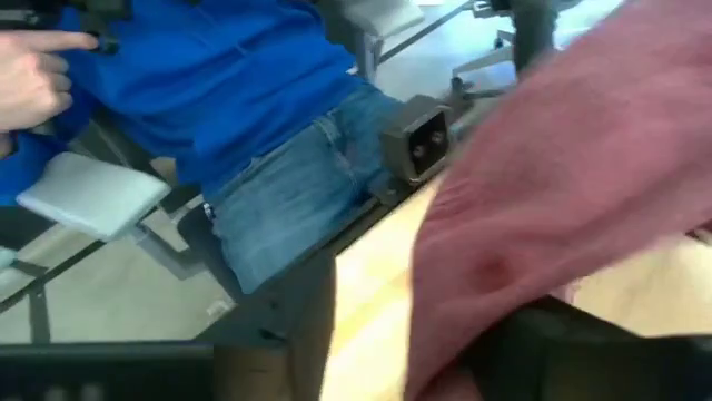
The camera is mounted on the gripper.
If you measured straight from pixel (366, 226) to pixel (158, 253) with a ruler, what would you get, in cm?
61.3 centimetres

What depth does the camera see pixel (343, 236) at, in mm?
253 millimetres

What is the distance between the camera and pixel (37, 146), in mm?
511 millimetres

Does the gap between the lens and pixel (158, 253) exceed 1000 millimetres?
no

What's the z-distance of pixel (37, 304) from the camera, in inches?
56.6 inches

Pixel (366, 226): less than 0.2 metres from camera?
no

